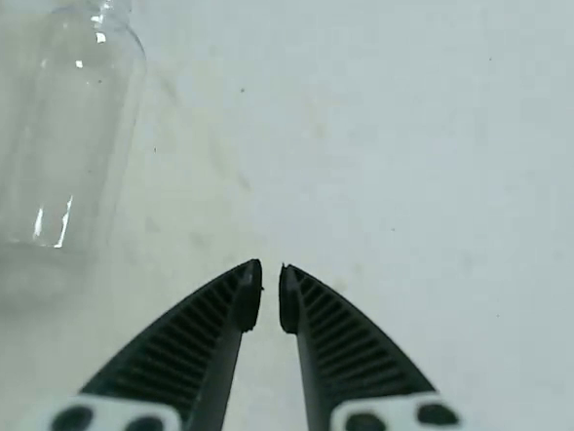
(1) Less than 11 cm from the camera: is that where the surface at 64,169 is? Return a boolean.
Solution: false
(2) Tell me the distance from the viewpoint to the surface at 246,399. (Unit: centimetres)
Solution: 21.3
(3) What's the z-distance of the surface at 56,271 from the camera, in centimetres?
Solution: 19.9
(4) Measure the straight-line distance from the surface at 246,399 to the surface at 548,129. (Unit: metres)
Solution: 0.242
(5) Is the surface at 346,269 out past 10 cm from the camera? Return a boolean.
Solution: true
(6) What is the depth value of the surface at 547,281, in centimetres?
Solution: 26.8
